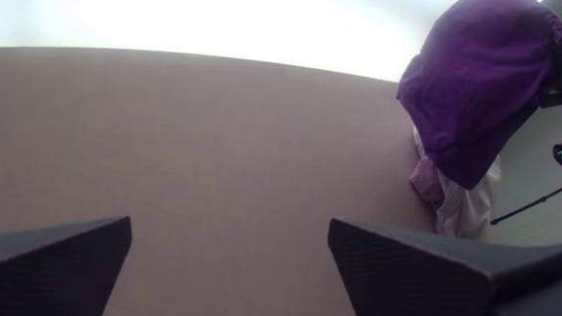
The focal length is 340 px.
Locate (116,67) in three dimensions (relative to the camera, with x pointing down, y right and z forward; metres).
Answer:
(-0.124, -0.223, 0.407)

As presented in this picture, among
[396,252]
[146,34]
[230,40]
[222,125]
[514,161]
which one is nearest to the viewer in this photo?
[396,252]

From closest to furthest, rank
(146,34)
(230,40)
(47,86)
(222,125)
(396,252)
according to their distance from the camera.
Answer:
(396,252)
(47,86)
(222,125)
(146,34)
(230,40)

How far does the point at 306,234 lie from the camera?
1.508 feet

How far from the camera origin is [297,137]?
53.0cm

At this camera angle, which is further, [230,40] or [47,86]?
[230,40]

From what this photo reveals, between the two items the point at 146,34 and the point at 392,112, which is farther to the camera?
the point at 392,112

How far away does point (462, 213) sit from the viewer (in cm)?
61.0

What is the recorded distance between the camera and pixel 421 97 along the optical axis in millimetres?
455

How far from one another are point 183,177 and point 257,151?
12.1 centimetres

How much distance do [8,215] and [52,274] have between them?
12.14 inches

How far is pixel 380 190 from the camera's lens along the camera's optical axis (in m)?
0.59

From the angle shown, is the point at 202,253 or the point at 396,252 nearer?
the point at 396,252

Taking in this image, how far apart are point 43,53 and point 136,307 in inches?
13.65

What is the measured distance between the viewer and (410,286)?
2.72 inches

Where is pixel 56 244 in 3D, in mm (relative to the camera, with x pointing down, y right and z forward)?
(20, -47, 59)

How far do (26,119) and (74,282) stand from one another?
355 millimetres

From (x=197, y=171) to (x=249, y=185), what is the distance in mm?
73

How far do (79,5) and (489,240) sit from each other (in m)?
1.09

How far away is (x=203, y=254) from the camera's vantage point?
1.209ft

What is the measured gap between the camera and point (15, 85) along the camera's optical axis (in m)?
0.31

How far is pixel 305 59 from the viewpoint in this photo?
822mm

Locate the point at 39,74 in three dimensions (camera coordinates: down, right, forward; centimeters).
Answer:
(-10.6, -30.5, 33.7)
